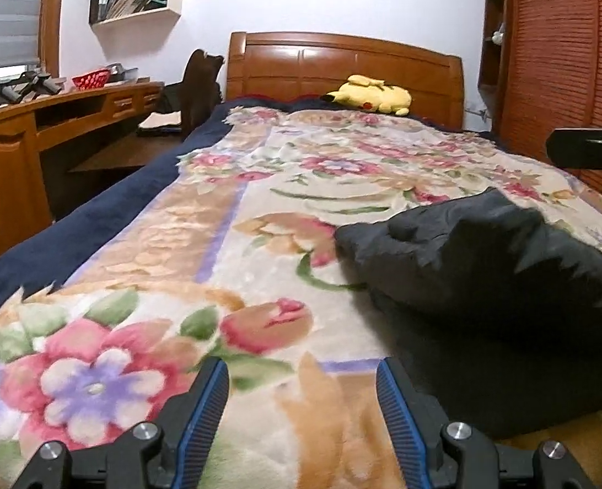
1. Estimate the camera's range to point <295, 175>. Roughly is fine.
73 cm
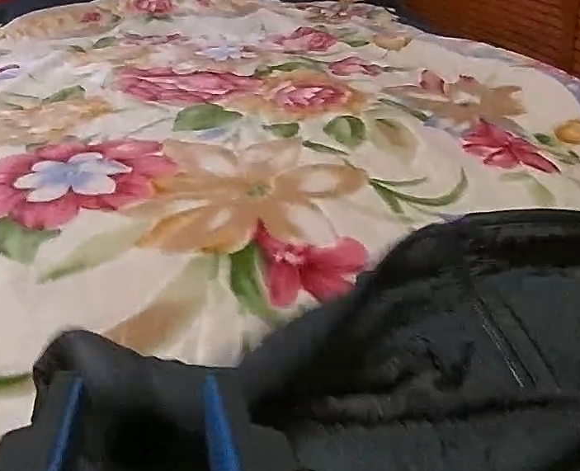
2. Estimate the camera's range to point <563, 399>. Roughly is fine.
22 cm
